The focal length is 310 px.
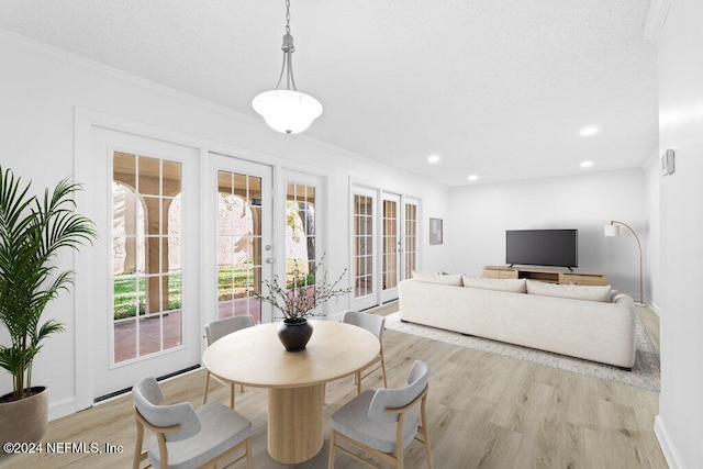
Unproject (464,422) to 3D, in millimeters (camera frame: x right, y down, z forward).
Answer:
(769, 1283, 2104)

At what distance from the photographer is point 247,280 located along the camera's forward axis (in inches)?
133

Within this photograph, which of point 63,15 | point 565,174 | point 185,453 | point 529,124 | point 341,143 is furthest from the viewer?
point 565,174

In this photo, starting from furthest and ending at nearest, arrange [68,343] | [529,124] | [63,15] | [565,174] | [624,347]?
1. [565,174]
2. [529,124]
3. [624,347]
4. [68,343]
5. [63,15]

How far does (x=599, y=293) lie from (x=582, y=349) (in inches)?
23.0

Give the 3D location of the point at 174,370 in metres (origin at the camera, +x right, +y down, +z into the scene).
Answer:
(-1.62, 1.24, 2.81)

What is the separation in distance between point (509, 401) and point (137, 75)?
387cm

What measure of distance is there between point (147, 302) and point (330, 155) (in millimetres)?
2788

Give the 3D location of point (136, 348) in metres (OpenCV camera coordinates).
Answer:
(-1.81, 0.96, 2.59)

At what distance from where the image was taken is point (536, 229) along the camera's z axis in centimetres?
673

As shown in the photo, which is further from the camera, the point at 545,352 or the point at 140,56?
the point at 545,352

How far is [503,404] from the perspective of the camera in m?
2.32

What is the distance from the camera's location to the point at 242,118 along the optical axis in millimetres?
3236

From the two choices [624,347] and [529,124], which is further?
[529,124]

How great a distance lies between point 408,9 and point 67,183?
8.37 feet

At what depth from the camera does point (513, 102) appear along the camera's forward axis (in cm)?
294

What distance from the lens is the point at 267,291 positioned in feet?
11.6

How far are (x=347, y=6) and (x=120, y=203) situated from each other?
7.45 ft

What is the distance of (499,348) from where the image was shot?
341cm

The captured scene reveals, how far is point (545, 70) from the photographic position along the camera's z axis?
2.37 m

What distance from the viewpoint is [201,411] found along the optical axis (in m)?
1.53

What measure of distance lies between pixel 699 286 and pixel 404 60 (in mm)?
2080

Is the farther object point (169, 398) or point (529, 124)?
point (529, 124)
